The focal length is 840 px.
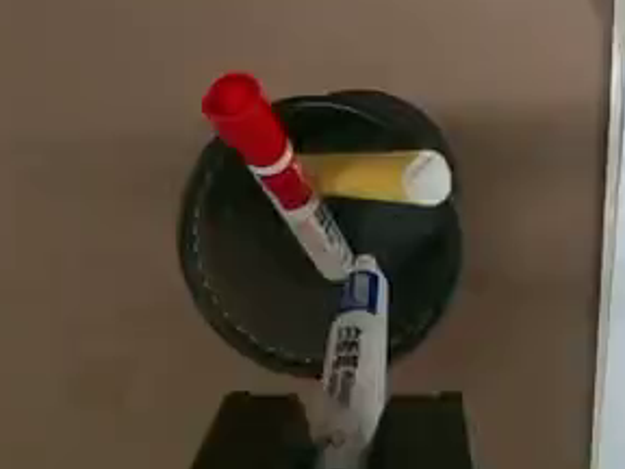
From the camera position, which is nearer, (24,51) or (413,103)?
(413,103)

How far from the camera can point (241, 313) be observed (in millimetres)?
282

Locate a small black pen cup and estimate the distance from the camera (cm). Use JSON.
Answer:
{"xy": [259, 279], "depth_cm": 30.1}

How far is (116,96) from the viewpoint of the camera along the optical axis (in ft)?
1.204

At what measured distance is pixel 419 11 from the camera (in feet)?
1.095

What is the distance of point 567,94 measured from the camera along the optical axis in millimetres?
330

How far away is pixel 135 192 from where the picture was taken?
14.77 inches

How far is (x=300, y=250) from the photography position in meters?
0.322

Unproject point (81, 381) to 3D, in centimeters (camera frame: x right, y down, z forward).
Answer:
(-10.4, 6.6, 40.1)

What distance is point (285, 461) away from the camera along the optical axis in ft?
0.402

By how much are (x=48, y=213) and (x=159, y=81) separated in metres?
0.079

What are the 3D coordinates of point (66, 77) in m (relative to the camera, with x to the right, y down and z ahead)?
(-0.105, -0.068, 0.369)

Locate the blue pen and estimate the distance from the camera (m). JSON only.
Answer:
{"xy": [346, 394], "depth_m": 0.153}

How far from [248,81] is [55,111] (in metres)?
0.173

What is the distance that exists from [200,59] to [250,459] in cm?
25.9

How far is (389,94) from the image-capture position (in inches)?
13.53

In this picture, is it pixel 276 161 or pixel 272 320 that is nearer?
pixel 276 161

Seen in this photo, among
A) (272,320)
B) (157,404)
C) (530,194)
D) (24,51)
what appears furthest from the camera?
(157,404)

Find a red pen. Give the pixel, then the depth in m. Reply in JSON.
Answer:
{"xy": [268, 168], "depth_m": 0.252}

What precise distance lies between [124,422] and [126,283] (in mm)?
66

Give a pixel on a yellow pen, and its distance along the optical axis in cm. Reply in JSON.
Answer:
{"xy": [374, 176], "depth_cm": 24.8}
